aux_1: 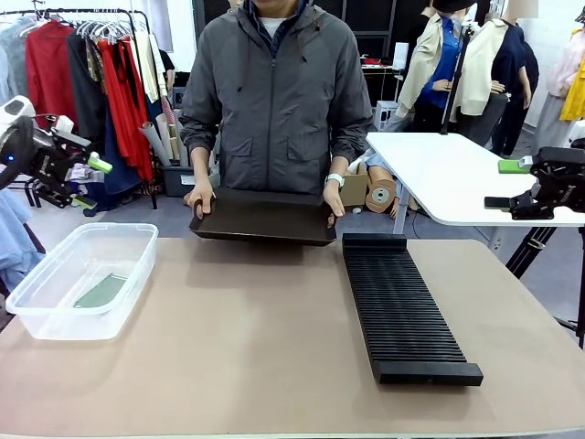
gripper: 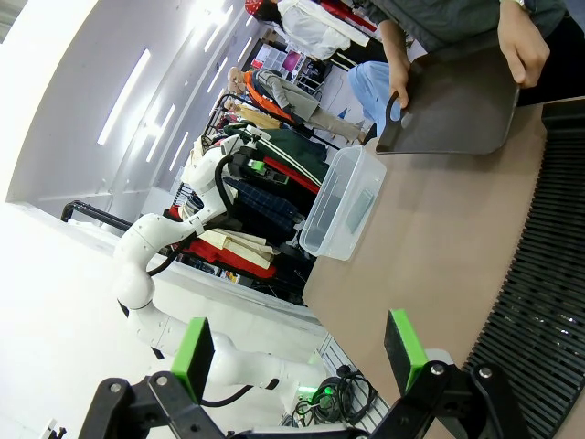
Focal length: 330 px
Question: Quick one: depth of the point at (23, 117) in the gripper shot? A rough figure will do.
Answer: About 69 inches

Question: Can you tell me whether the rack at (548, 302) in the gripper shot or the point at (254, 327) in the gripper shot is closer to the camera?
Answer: The rack at (548, 302) in the gripper shot

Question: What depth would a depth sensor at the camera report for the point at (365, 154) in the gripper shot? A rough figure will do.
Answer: About 33 inches

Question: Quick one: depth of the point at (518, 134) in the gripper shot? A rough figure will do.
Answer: About 19 inches

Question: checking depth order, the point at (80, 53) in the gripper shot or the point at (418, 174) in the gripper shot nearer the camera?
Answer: The point at (418, 174) in the gripper shot

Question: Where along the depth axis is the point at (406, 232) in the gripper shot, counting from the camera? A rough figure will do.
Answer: About 28 inches

